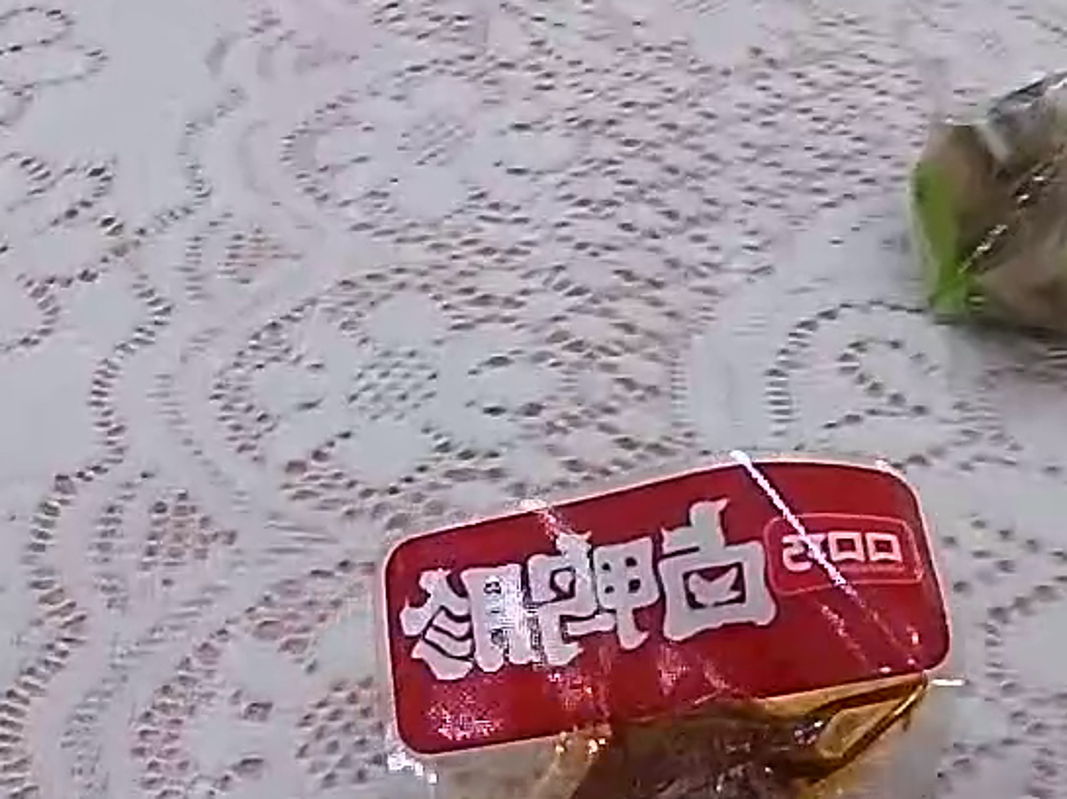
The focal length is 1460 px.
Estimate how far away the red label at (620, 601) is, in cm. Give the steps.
Actual size ≈ 6.5 cm
Edge pixels: (388, 639), (928, 551)
Size in pixels = √((928 − 388)² + (639 − 551)²) = 547 px
Depth = focal length × actual size / size in pixels = 1460 × 6.5 / 547 = 17.3 cm
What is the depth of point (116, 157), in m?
0.28
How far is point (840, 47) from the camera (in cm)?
34.5
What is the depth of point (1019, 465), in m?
0.26
